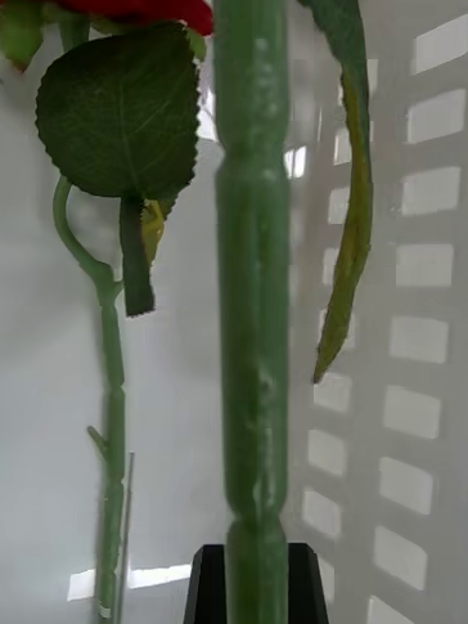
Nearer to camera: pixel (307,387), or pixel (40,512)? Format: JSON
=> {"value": "pixel (40,512)"}
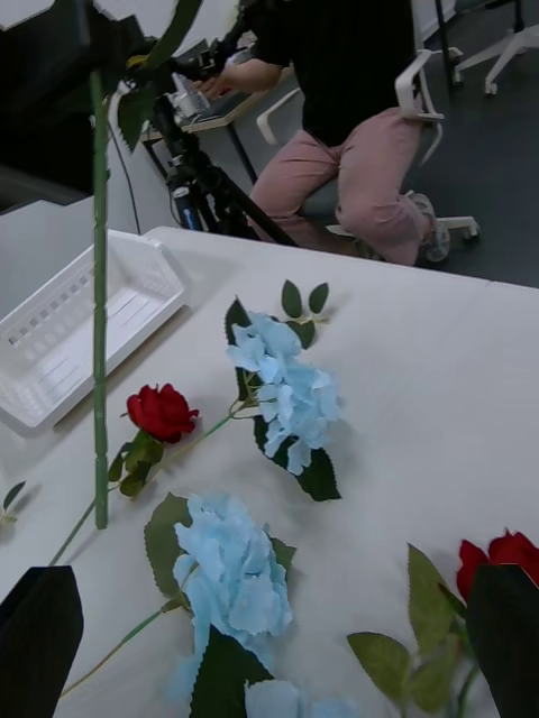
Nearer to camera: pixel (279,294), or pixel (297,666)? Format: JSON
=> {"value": "pixel (297,666)"}
